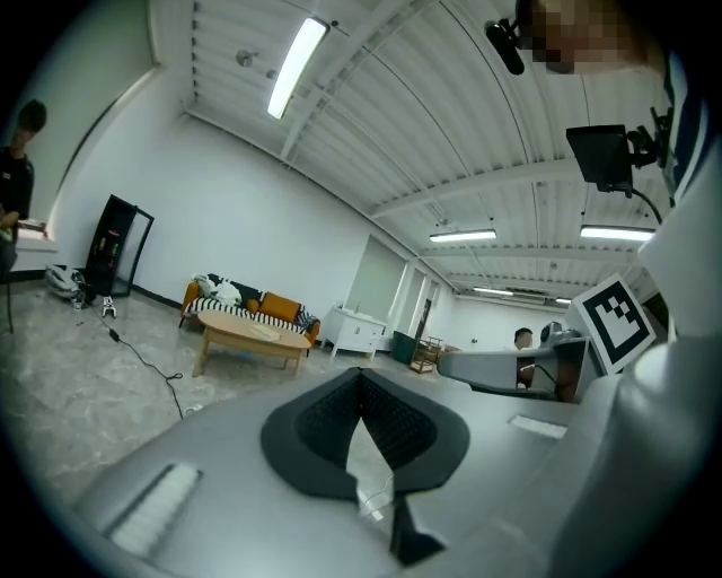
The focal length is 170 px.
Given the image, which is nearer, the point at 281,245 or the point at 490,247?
the point at 281,245

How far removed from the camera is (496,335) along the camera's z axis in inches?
177.68

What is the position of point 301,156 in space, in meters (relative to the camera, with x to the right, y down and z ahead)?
(-0.937, -2.110, 2.306)

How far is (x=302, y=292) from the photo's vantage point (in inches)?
109.91

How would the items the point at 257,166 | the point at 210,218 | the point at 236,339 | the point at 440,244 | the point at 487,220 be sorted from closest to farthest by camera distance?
the point at 236,339 < the point at 210,218 < the point at 257,166 < the point at 487,220 < the point at 440,244

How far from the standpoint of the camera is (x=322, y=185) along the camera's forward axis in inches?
103.94

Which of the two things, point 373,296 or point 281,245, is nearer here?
point 281,245

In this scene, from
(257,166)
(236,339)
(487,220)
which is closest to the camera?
(236,339)

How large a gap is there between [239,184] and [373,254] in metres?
2.840

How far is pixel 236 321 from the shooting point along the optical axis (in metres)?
1.262

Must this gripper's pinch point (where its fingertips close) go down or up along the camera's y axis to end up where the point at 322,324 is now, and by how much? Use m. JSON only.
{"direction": "down", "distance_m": 0.661}

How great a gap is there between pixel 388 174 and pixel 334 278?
1966mm

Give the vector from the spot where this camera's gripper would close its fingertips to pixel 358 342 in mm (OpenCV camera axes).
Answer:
(-32, 975, 2886)

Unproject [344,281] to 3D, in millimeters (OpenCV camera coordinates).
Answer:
(-286, -82, 3263)

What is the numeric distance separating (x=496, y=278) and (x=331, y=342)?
4.727 m

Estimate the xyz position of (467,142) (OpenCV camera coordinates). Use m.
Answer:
(1.147, -1.522, 1.308)

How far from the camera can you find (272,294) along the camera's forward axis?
2.394m

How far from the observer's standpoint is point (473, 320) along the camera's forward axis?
520.6cm

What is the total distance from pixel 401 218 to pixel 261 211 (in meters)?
2.567

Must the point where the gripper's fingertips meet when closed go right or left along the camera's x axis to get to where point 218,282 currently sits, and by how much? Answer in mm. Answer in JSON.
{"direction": "left", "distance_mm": 1940}

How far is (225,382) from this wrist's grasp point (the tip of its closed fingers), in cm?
156.7

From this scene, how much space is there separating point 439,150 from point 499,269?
353.1cm

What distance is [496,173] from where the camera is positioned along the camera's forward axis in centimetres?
141.5

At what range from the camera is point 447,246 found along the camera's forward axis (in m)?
3.745

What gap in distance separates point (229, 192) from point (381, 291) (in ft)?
11.579

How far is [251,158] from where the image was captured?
201.6cm

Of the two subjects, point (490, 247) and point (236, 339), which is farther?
point (490, 247)
